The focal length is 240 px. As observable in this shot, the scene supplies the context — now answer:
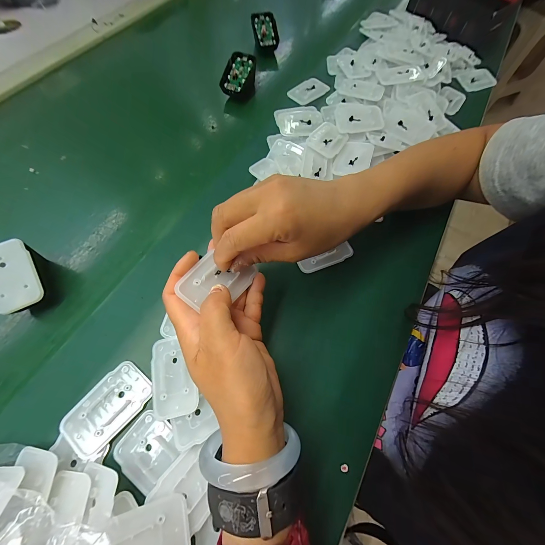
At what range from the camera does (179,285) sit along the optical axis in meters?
0.18

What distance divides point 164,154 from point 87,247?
752mm

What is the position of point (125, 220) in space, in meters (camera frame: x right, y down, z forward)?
(-0.186, -0.065, 0.298)

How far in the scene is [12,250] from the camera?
236mm

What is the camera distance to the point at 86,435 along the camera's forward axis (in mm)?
197

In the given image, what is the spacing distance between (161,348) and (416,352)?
0.28 m

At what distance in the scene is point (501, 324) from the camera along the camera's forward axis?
0.16 meters

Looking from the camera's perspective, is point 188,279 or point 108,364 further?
point 108,364

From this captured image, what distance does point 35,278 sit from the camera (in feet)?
0.78

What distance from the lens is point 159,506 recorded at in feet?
0.57

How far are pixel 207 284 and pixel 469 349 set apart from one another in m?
0.20

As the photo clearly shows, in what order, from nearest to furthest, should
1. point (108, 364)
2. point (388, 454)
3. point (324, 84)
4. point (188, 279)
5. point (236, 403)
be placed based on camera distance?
point (236, 403) → point (188, 279) → point (108, 364) → point (388, 454) → point (324, 84)

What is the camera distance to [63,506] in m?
0.17

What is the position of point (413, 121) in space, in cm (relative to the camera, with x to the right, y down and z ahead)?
(20.6, -22.0, 34.6)

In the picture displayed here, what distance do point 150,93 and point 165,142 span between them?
15.7cm

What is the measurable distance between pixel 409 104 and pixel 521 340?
1.204 feet

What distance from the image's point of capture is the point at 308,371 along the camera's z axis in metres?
0.23

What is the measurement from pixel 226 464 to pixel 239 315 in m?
0.10

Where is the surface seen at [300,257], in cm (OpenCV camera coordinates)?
(2.2, -1.2, 18.9)

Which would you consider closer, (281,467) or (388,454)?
(281,467)

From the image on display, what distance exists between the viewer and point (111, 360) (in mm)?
225

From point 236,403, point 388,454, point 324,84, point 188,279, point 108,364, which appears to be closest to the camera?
point 236,403

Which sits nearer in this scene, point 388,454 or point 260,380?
point 260,380
